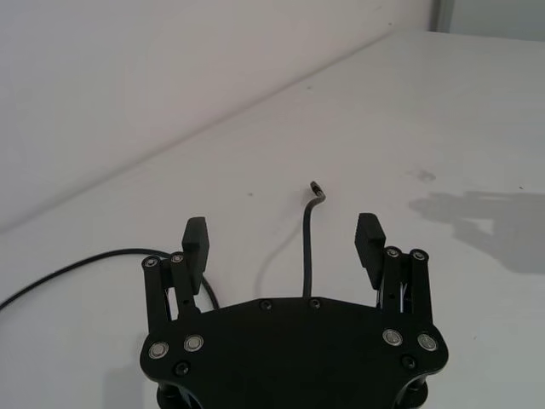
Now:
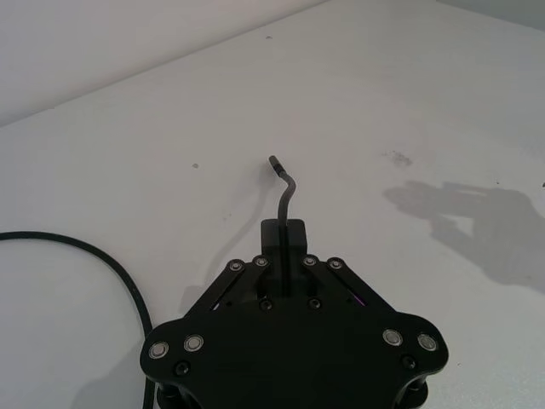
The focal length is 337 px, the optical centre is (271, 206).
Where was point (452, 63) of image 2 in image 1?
[481, 86]
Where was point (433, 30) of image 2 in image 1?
[463, 59]
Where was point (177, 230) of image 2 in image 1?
[236, 244]
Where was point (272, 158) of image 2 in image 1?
[312, 182]
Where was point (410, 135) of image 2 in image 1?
[435, 154]
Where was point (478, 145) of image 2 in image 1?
[503, 156]
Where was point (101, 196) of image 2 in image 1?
hidden
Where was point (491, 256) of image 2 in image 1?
[510, 250]
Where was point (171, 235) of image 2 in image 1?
[232, 248]
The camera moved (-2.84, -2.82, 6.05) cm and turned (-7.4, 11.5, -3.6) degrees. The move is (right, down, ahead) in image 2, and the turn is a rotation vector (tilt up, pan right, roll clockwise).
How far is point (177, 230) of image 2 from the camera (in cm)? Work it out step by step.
In image 1: (236, 244)
Lens distortion: small
Without the rotation = (236, 244) rotated by (7.4, -11.5, 3.6) degrees = (165, 196)
Disparity in y = 196 - 230 = -34 px
Pixels from centre = 196 - 206 = -10 px
Depth = (focal length * move down - pixels from centre * move ahead) / disparity = (337 * (-2.82) - (-10) * 6.05) / (-34) = (-950.34 - (-60.5)) / (-34) = -889.84 / (-34) = 26.2 cm
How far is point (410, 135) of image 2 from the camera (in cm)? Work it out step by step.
In image 1: (435, 154)
Lens distortion: small
Without the rotation = (435, 154) rotated by (7.4, -11.5, 3.6) degrees = (365, 122)
Disparity in x = 365 - 410 = -45 px
Pixels from centre = 365 - 271 = 94 px
Depth = (focal length * move right - pixels from centre * move ahead) / disparity = (337 * (-2.84) - 94 * 6.05) / (-45) = (-957.08 - 568.7) / (-45) = -1525.78 / (-45) = 33.9 cm
